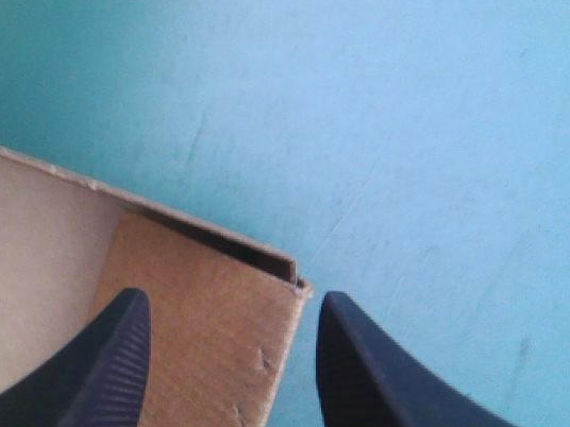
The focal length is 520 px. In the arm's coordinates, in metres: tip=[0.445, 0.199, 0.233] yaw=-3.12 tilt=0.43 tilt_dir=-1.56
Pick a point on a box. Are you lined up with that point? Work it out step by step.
Box: at (13, 246)
Spot straight below the gripper: (230, 295)
Offset right in the image: about -0.108 m
Offset up in the image: about 0.010 m
Image right, in the arm's axes = (cos(yaw), sin(yaw)) = (cos(-3.12), sin(-3.12)) = (-1.000, -0.022)
Image up, in the arm's axes = (-sin(yaw), cos(yaw)) = (0.022, -1.000)
Move = offset right * image right + offset up * image up = -0.108 * (-1.000, -0.022) + 0.010 * (0.022, -1.000) = (0.108, -0.008) m
New position = tip + move = (0.445, 0.199) + (0.108, -0.008) = (0.553, 0.191) m
Length of the move = sqrt(0.108^2 + (-0.008)^2) = 0.108 m
Lined up (within 0.02 m)? 0.108 >= 0.02, so no
